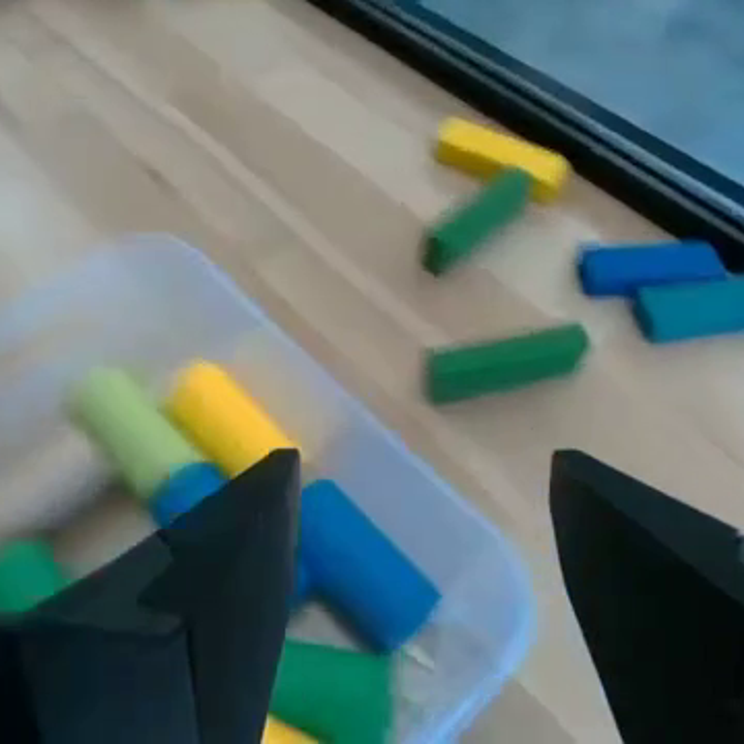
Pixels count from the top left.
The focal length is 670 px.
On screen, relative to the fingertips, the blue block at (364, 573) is lower.
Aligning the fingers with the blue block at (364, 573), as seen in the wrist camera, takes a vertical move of 3.6 inches down.
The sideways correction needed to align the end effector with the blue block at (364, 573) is 0.5 inches left.
